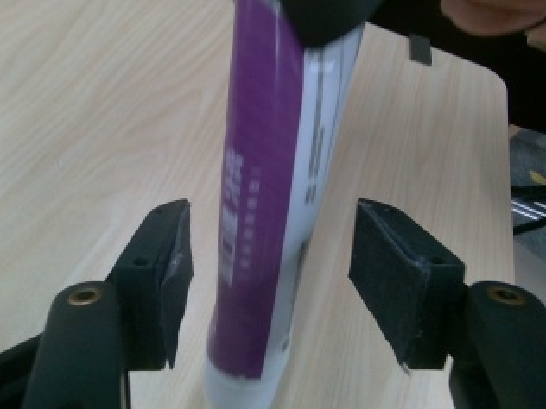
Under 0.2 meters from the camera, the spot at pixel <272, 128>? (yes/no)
Yes.

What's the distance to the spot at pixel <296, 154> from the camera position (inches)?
About 3.6 inches.

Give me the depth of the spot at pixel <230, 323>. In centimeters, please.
About 11.1 centimeters.

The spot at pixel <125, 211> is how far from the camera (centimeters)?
About 20.7 centimeters.

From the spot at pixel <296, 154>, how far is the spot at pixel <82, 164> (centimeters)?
About 17.5 centimeters.

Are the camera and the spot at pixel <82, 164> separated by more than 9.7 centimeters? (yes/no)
Yes.

